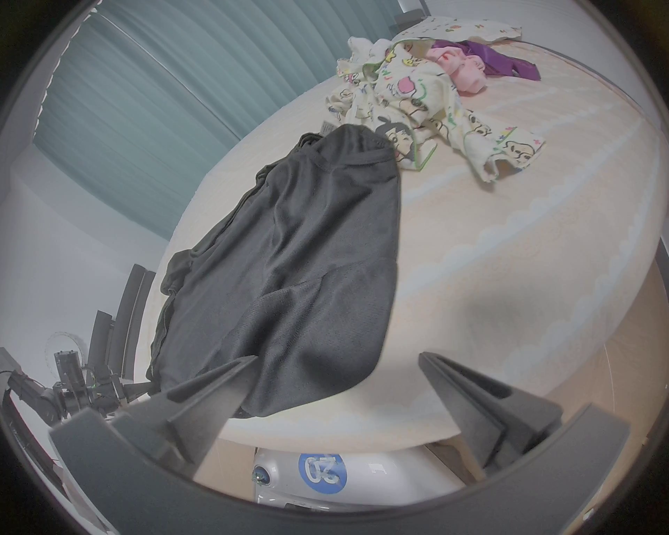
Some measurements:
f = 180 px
Quick one: the surface at 422,174 nearer the lens than the surface at 424,310?
[a] Yes [b] No
[b]

Estimate how far from the lens the surface at 307,312 is.
[a] 344mm [b] 137mm [c] 217mm
[b]

The surface at 277,411 is how far from the surface at 269,128?
[a] 270mm [b] 896mm [c] 492mm
[b]

Of the two, the surface at 277,411 and the surface at 224,121, which is closest to the camera?
[a] the surface at 224,121 [b] the surface at 277,411
[b]

